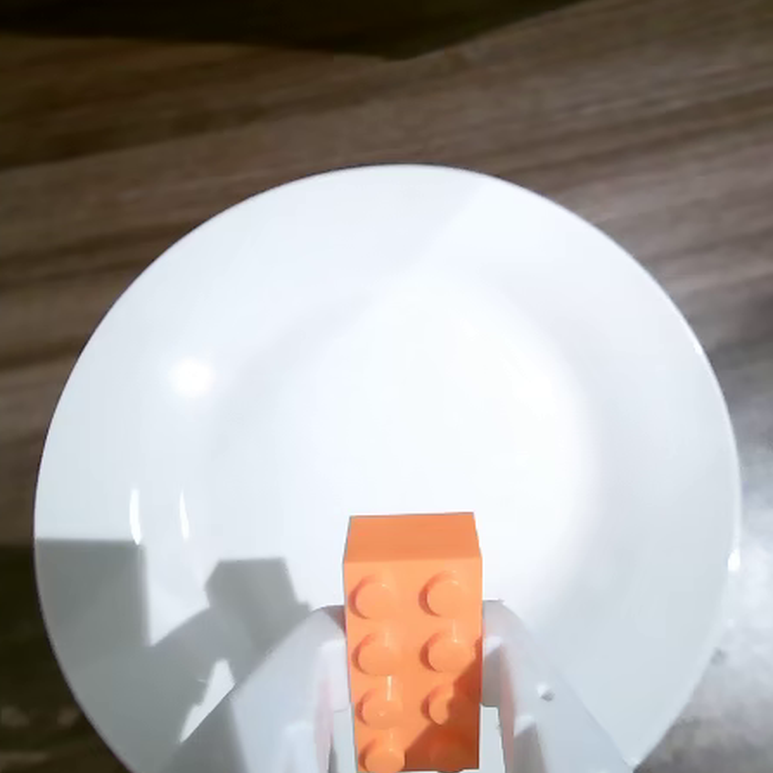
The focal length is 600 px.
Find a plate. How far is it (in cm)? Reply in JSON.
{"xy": [255, 388], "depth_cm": 16.4}
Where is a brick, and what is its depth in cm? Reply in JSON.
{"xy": [410, 640], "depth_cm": 7.8}
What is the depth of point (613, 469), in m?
0.154
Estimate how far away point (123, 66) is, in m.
0.219
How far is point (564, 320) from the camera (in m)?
0.165
